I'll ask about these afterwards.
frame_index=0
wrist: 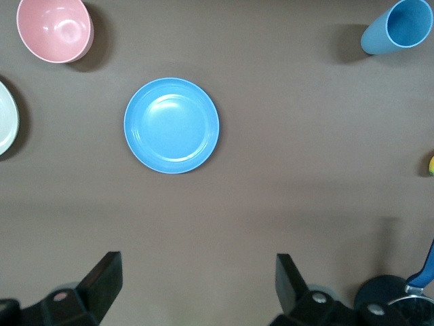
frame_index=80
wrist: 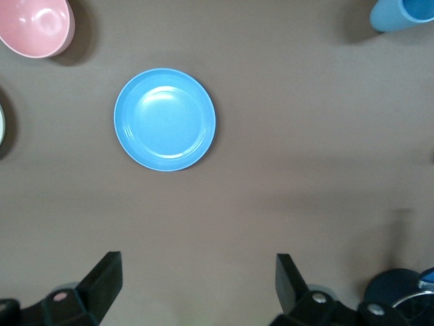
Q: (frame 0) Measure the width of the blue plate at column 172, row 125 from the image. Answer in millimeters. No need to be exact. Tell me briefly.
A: Roughly 201 millimeters.
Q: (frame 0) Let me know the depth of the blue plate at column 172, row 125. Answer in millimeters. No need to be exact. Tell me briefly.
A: Maybe 562 millimeters.
